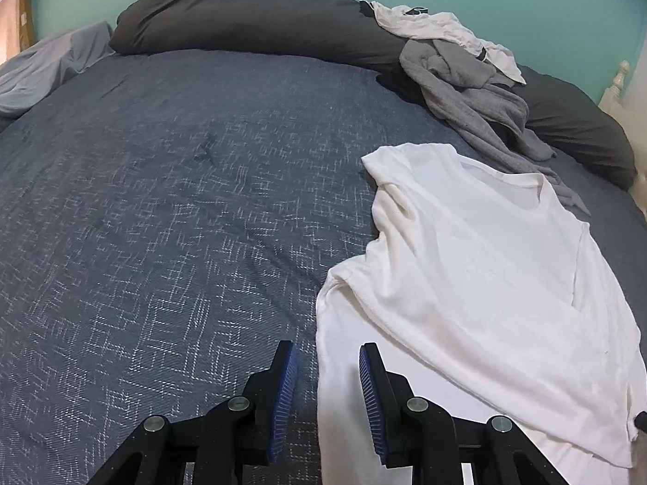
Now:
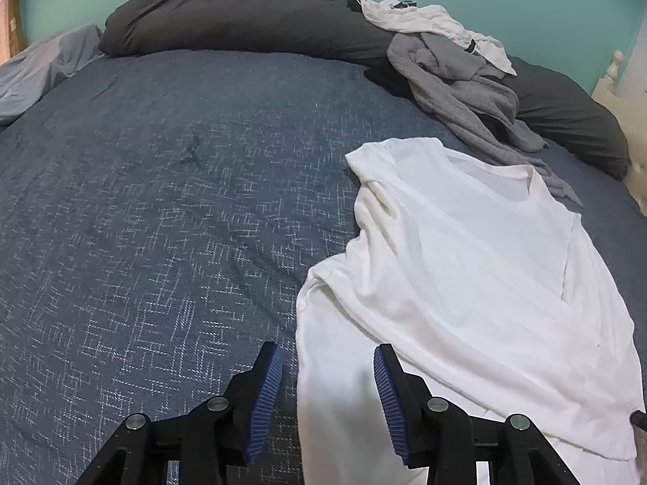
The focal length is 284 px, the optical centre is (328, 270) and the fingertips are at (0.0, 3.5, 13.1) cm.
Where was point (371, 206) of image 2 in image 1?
[389, 209]
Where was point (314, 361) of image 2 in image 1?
[335, 364]
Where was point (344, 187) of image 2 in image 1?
[361, 190]
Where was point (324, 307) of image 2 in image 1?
[344, 309]
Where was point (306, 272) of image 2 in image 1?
[325, 273]
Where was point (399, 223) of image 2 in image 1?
[417, 225]
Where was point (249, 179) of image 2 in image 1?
[266, 178]
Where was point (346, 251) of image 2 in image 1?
[366, 252]
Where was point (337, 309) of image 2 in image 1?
[357, 311]
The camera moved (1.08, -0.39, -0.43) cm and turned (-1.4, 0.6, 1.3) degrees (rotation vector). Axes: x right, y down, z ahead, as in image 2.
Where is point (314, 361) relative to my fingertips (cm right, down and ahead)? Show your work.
Same point in image 1: (335, 364)
Lens distortion: small
With the camera's turn undone = (335, 364) rotated by (1.4, -0.6, -1.3) degrees = (334, 356)
Parallax in x = 334 − 314 = 20 px
Pixels from centre = 334 − 328 = 6 px
Depth = (focal length × move right − pixels from centre × move ahead) ÷ parallax = (284 × 1.08 − 6 × (-0.43)) ÷ 20 = (306.72 − (-2.58)) ÷ 20 = 309.3 ÷ 20 = 15.5 cm
Right of the camera ≈ -0.8 cm
Down from the camera ≈ 5.2 cm
Offset = (right, down, depth) − fingertips = (-0.8, 5.2, 15.5) − (0.0, 3.5, 13.1) = (-0.8, 1.7, 2.4) cm
Between the fingers? no
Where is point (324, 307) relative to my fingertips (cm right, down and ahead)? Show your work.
Same point in image 1: (344, 309)
Lens distortion: small
With the camera's turn undone = (344, 309) rotated by (1.4, -0.6, -1.3) degrees = (342, 302)
Parallax in x = 342 − 324 = 18 px
Pixels from centre = 342 − 328 = 14 px
Depth = (focal length × move right − pixels from centre × move ahead) ÷ parallax = (284 × 1.08 − 14 × (-0.43)) ÷ 18 = (306.72 − (-6.02)) ÷ 18 = 312.74 ÷ 18 = 17.4 cm
Right of the camera = (x − centre x) × depth ÷ focal length = (324 − 328) × 17.4 ÷ 284 = -0.2 cm
Down from the camera = (y − centre y) × depth ÷ focal length = (307 − 270) × 17.4 ÷ 284 = 2.3 cm
Offset = (right, down, depth) − fingertips = (-0.2, 2.3, 17.4) − (0.0, 3.5, 13.1) = (-0.2, -1.2, 4.3) cm
Between the fingers? no
